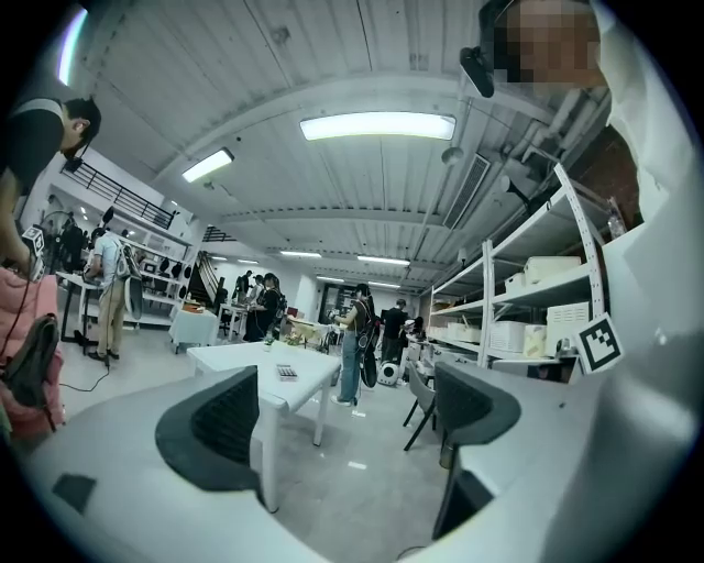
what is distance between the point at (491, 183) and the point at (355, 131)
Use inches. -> It's about 60.7 in.
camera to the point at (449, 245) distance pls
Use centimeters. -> It's about 322.5 cm away.
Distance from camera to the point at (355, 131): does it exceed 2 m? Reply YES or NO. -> NO
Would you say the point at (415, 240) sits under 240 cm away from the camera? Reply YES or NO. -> NO
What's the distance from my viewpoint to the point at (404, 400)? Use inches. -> Close to 85.1 in.
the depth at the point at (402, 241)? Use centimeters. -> Estimated at 349.8 cm.
